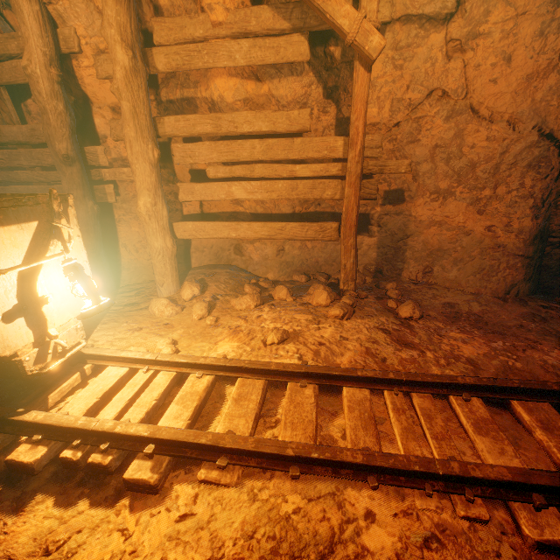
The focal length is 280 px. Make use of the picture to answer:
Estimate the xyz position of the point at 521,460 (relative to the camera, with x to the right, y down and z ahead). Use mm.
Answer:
(1374, 1026, 1590)

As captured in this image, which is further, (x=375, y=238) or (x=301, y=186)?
(x=375, y=238)

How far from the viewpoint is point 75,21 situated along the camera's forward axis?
331 cm

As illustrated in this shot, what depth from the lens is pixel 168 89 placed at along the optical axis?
3.77 metres

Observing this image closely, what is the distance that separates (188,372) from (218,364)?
27 cm

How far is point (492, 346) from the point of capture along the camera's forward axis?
109 inches

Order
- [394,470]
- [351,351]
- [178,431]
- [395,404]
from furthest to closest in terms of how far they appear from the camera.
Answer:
[351,351] > [395,404] > [178,431] > [394,470]

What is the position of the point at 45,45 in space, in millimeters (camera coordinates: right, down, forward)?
(-2745, -2745, 3271)

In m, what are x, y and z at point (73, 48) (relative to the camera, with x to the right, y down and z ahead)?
(-2.50, -2.81, 3.40)

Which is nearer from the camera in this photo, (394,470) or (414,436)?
(394,470)

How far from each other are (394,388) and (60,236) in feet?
9.03

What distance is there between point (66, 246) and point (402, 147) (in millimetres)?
3894

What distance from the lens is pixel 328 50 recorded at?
336 centimetres

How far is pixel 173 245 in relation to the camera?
397 centimetres

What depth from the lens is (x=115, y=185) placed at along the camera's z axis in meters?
4.36

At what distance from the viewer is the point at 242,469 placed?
5.23 feet

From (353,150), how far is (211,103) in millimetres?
2073

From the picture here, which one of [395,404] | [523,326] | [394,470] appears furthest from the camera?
[523,326]

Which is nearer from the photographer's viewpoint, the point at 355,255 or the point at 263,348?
the point at 263,348

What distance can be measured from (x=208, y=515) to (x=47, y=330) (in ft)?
5.37

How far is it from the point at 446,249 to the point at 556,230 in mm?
1365

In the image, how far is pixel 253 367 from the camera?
89.8 inches

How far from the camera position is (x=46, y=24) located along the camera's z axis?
3.24 metres
